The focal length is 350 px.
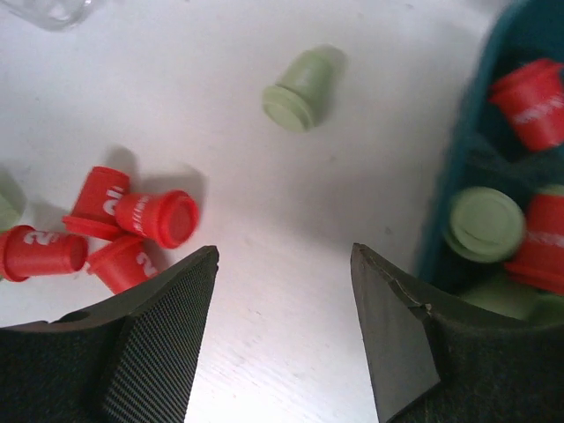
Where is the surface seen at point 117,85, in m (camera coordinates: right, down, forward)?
(-0.117, -0.090, 0.240)

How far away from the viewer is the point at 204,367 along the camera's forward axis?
8.51 inches

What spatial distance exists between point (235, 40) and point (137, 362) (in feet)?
0.713

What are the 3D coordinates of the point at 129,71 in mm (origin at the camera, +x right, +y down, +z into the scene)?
(-108, -99, 239)

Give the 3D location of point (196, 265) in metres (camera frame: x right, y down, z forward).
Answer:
(-0.030, 0.018, 0.118)

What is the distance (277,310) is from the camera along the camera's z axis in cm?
21.3

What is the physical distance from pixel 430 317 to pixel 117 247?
6.96 inches

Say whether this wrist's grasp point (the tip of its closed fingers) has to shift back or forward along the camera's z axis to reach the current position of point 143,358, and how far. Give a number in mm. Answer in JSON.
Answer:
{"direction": "back", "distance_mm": 75}

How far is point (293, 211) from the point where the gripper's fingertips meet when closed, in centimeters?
7.1

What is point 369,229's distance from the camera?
21.0 cm

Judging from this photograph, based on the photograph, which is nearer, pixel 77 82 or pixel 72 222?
pixel 72 222

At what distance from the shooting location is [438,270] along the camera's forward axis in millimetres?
199

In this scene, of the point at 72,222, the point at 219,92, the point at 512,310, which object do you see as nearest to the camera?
the point at 512,310

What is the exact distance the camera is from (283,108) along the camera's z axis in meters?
0.199

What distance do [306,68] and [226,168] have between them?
79 mm

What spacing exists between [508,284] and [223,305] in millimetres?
160

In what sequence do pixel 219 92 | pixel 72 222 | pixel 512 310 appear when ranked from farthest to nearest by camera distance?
pixel 219 92 → pixel 72 222 → pixel 512 310

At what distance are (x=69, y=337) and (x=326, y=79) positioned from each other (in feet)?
0.622

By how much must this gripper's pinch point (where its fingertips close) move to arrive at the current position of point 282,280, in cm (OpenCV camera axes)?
(0.4, 2.3, 6.5)

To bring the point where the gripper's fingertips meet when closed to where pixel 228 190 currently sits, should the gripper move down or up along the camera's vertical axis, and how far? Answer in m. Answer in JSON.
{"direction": "up", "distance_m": 0.033}

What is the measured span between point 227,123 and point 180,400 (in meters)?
0.170

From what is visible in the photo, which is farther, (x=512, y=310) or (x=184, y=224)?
(x=184, y=224)

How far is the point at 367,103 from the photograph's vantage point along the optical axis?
0.709 feet

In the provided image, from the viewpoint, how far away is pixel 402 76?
0.214m

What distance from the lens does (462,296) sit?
0.615 ft

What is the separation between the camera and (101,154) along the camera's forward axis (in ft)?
0.778

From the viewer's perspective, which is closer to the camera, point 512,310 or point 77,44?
point 512,310
